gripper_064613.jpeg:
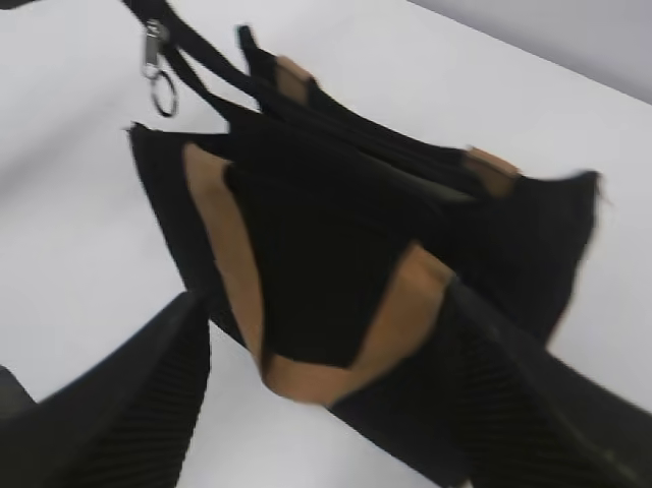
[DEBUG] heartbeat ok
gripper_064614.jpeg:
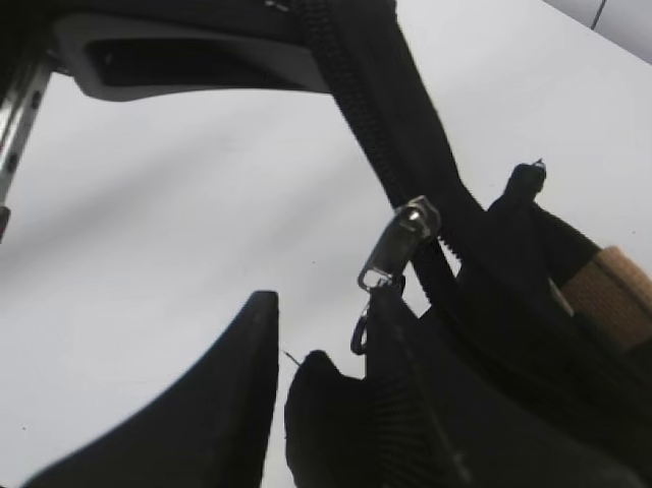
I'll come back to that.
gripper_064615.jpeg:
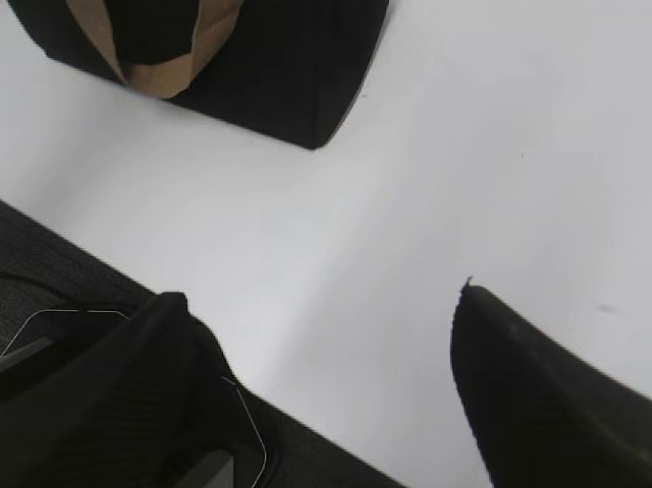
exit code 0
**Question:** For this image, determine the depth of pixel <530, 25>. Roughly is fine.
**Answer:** 0.42m

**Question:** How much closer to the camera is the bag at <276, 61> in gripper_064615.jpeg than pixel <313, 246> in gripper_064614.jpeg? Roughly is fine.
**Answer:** 0.05m

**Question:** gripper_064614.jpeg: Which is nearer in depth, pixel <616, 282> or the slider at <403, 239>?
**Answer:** The slider at <403, 239>

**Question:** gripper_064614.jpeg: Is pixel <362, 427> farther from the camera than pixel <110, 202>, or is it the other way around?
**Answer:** Pixel <110, 202>

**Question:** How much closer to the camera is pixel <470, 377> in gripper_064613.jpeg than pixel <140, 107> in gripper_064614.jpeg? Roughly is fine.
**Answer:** 0.34m

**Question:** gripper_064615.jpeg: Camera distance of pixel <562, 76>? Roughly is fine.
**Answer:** 0.41m

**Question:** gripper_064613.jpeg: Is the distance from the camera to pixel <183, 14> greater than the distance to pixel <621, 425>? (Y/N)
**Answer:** Y

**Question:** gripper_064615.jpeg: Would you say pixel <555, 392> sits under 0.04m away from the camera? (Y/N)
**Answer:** N

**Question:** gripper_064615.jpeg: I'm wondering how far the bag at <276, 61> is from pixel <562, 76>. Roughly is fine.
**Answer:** 0.24m

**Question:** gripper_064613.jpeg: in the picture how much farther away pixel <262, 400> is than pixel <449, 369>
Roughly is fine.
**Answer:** 0.27m

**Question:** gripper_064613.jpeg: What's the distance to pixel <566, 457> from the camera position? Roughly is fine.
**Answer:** 0.06m

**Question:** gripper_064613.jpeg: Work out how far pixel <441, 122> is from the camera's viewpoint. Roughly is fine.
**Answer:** 0.48m

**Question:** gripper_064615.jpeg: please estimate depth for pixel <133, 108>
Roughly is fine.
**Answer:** 0.41m

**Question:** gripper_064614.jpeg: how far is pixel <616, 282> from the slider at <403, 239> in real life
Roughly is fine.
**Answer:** 0.08m

